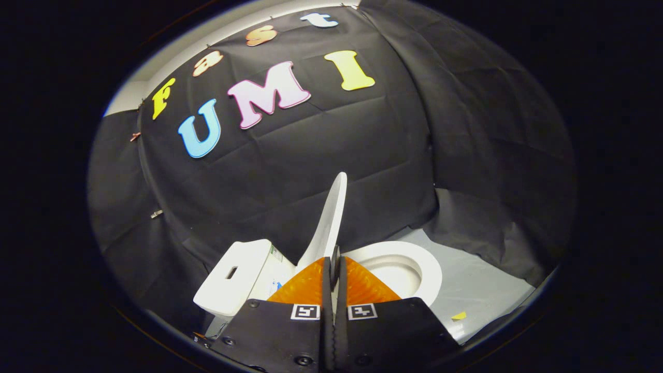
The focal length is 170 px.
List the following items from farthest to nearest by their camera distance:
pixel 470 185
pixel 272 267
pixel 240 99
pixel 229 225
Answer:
pixel 229 225 > pixel 470 185 > pixel 240 99 > pixel 272 267

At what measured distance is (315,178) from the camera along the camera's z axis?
76.5cm

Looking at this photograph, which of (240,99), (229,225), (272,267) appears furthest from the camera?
(229,225)

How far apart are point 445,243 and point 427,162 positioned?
21.96 inches

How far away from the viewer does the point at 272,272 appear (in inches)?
17.44

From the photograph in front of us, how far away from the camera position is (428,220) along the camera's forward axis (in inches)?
42.47

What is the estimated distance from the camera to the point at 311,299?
0.079m

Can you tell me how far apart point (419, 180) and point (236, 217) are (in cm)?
106.0

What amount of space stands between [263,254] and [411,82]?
3.657ft

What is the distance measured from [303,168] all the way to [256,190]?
10.65 inches

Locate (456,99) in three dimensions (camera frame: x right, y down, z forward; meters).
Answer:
(0.560, -0.502, 0.516)

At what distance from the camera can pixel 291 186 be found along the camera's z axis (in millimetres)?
772

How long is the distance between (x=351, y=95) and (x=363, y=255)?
0.760 meters

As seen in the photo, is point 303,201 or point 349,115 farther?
point 303,201

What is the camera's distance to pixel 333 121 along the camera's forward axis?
684 millimetres

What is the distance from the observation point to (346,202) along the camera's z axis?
81.6 cm

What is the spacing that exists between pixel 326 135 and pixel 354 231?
57.5 cm

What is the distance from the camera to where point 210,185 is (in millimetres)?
741

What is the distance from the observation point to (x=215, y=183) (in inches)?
29.22

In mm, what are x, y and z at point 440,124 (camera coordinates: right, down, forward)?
(536, -407, 691)

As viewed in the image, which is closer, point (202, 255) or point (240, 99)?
point (240, 99)

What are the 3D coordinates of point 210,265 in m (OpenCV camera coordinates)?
(-0.965, 0.634, 0.919)

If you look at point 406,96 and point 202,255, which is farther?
point 202,255
